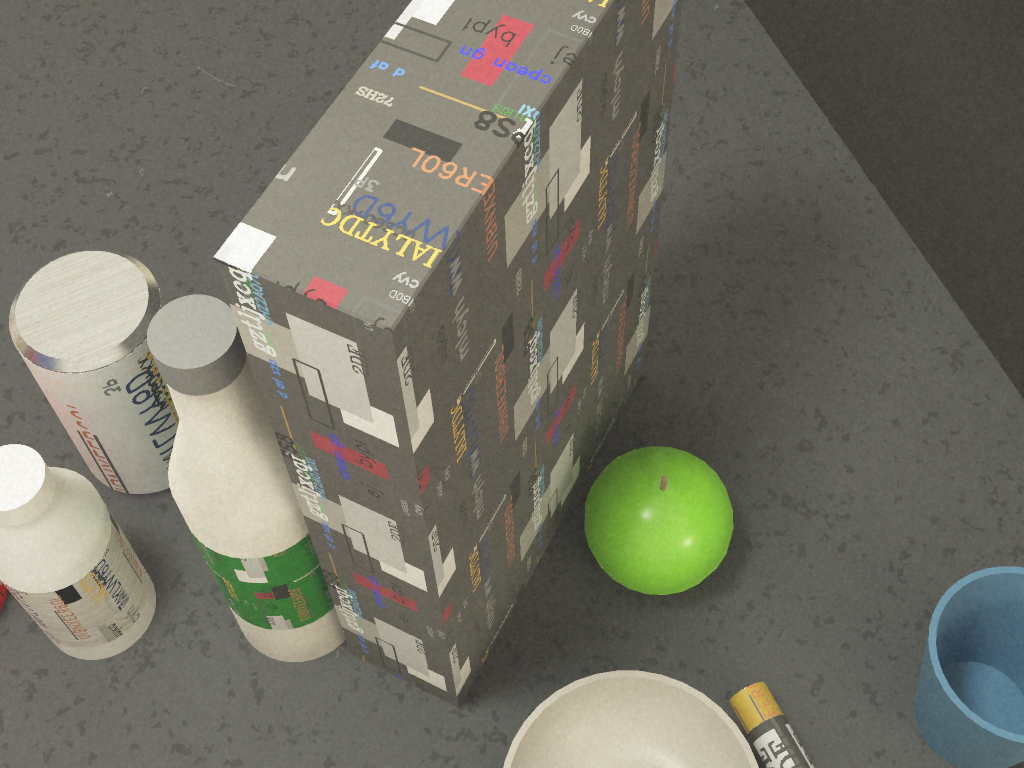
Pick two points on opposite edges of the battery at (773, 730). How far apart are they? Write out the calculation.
Real span ≈ 1.8 cm
Endpoints: (752, 743), (787, 722)
Span in the image = sqrt((787 - 752)^2 + (743 - 722)^2) = 41 px
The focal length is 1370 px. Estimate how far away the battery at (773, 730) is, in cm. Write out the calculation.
Distance from the camera = focal length * real span / span in the image = 1370 * 1.8 / 41 = 60.1 cm
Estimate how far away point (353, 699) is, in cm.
63.0
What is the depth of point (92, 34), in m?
0.860
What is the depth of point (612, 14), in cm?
43.4
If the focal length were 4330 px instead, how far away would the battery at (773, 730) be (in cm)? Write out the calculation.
Distance from the camera = focal length * real span / span in the image = 4330 * 1.8 / 41 = 190.1 cm
